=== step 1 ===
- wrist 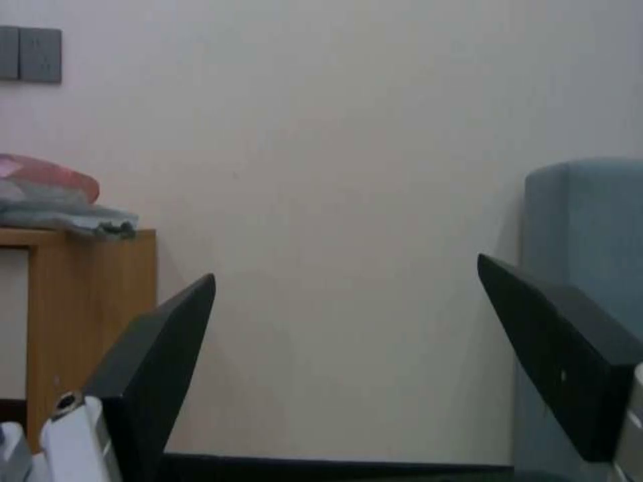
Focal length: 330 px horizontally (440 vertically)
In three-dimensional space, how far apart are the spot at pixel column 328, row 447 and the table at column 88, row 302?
I'd say 549 mm.

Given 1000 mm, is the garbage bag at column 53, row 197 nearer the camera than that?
Yep

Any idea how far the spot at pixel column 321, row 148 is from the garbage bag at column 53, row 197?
I get 494 mm.

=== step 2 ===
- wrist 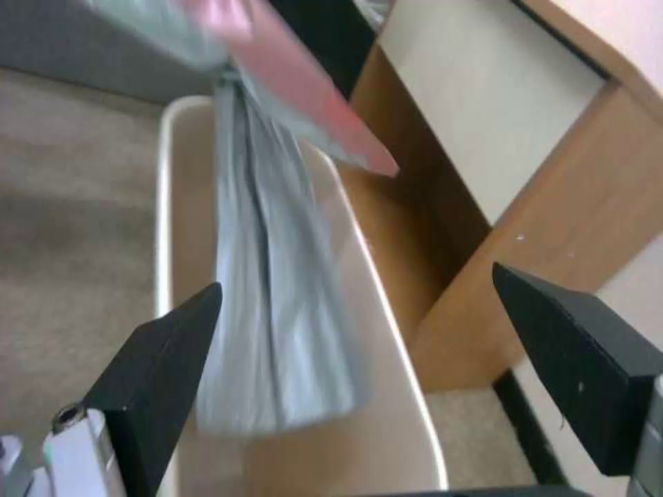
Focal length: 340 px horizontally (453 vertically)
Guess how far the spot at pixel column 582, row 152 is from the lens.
Looks like 335 mm.

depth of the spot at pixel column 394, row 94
I'd say 689 mm.

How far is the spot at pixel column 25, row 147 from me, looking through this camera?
The spot at pixel column 25, row 147 sits about 489 mm away.

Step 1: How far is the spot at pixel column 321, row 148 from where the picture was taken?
The camera is 745 mm from the spot at pixel column 321, row 148.

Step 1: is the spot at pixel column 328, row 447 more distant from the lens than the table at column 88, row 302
Yep

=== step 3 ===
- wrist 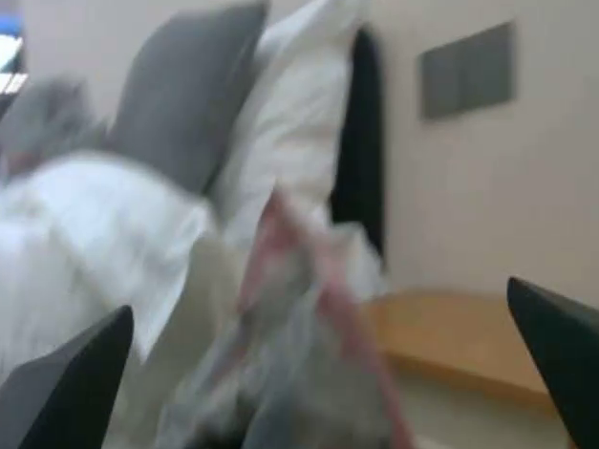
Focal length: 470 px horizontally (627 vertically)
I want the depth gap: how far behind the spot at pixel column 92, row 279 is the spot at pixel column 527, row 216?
by 248 mm

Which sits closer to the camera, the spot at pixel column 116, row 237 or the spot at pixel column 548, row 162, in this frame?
the spot at pixel column 116, row 237

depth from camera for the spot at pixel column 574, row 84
It's roughly 674 mm from the lens.

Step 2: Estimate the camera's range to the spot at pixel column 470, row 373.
The camera is 625 mm from the spot at pixel column 470, row 373.

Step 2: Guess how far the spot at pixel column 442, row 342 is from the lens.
503 mm or so.

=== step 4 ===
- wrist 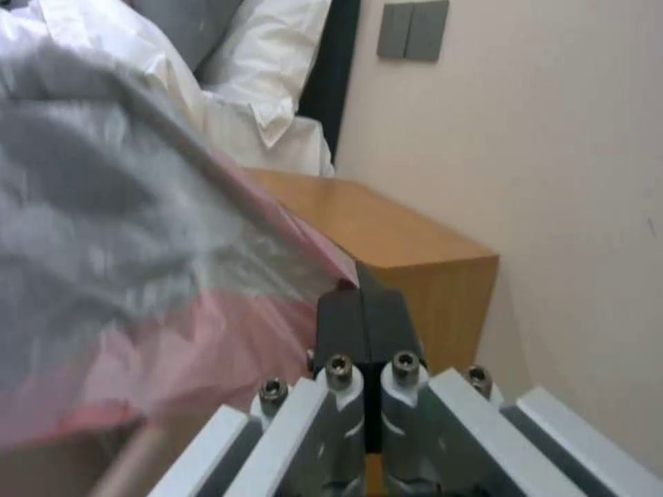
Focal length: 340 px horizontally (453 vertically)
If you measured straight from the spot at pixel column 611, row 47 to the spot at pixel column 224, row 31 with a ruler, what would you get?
Roughly 759 mm.

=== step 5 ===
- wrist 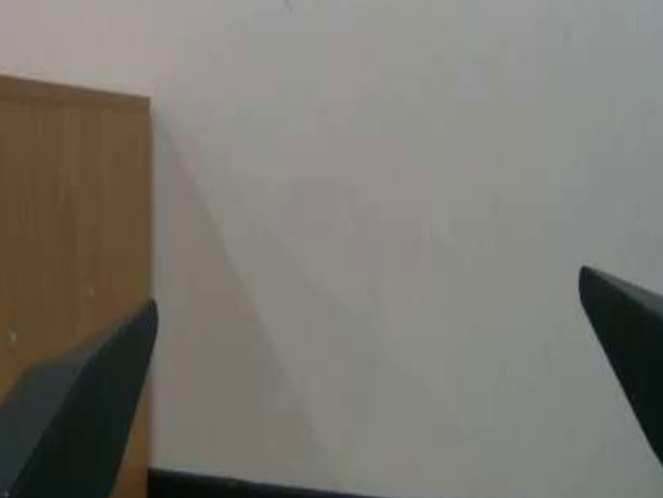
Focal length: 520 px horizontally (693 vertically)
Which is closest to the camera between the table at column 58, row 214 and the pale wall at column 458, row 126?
Going with the table.

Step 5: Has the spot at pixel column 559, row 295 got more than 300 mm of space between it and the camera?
Yep

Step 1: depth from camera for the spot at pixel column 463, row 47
About 743 mm from the camera.

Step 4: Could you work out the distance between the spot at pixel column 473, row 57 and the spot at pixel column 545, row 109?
Just about 157 mm.

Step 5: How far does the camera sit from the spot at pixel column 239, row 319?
The depth is 716 mm.

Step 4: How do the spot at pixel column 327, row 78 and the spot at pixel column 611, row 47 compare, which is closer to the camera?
The spot at pixel column 611, row 47 is nearer the lens.

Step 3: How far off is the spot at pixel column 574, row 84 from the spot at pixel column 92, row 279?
664 mm or so.

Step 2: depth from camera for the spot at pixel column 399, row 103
706 mm or so.

